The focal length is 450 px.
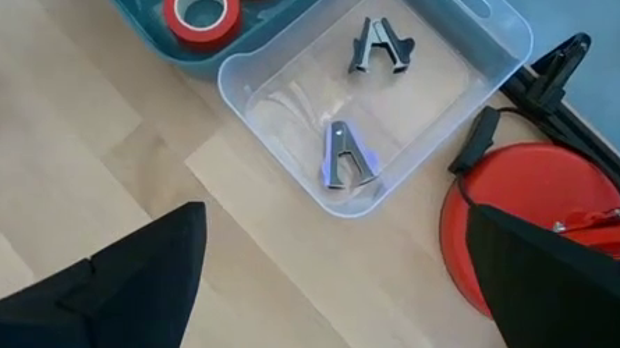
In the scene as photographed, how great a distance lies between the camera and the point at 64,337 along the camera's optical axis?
0.05 metres

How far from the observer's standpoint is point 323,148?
374mm

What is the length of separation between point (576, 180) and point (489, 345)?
0.15 metres

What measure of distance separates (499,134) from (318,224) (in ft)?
0.56

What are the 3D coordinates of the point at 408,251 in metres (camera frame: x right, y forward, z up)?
(0.079, 0.369, -0.061)

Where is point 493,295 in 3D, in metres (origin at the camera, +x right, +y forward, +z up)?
(0.038, 0.097, -0.025)

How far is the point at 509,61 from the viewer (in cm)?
35.7

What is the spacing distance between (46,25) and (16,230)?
17.3 cm

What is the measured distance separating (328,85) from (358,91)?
26 millimetres

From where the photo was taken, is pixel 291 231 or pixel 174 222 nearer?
pixel 174 222

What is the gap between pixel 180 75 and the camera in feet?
1.23

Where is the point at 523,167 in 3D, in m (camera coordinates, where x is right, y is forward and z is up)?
(0.167, 0.359, 0.005)

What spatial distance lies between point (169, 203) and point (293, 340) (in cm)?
14.4

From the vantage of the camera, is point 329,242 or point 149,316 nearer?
point 149,316

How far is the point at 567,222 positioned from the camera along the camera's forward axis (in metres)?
0.32

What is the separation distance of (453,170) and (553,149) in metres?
0.08

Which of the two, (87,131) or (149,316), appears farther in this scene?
(87,131)

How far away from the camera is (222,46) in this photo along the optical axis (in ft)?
1.21

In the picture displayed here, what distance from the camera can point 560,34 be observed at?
1.27 metres

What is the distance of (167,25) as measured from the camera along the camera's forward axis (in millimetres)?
369

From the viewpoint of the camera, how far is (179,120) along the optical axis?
0.37 m
